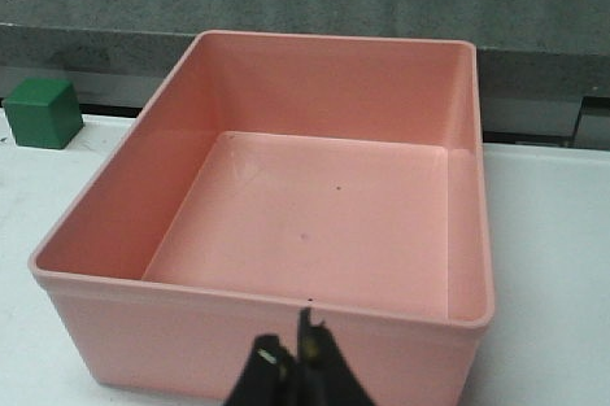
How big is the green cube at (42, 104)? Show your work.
Actual span ≈ 6.5 cm
Opposite edges: (42, 79), (42, 147)
Apparent span = 147 - 79 = 68 px
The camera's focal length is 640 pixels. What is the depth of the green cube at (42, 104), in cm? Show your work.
Distance = focal length * actual span / apparent span = 640 * 6.5 / 68 = 61.2 cm
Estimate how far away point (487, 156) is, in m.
0.58
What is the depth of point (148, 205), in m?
0.48
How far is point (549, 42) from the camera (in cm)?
55.0
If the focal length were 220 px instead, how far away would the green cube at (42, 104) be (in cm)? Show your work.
Distance = focal length * actual span / apparent span = 220 * 6.5 / 68 = 21.0 cm
